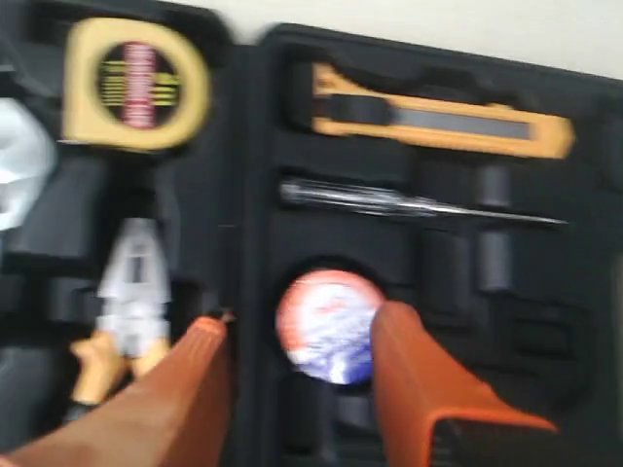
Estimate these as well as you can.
Is the point at (539, 100) at less than 60 cm from the camera? (yes/no)
Answer:
yes
Need depth of the point at (543, 257) from the camera. Answer in centimeters.
Answer:
about 24.1 cm
Tell me how far into the scene the point at (196, 64) sits, measured from the camera. Answer in centimeters.
Answer:
about 21.0 cm
How much distance lies between the point at (342, 102) and the point at (539, 100), point to point? Answer in centimeters.
Answer:
about 10.3 cm
More than 50 cm between the camera and the point at (286, 253)? (yes/no)
Answer:
no
how far away is the point at (424, 251) from the point at (543, 257)
Answer in centimeters.
Answer:
about 6.3 cm
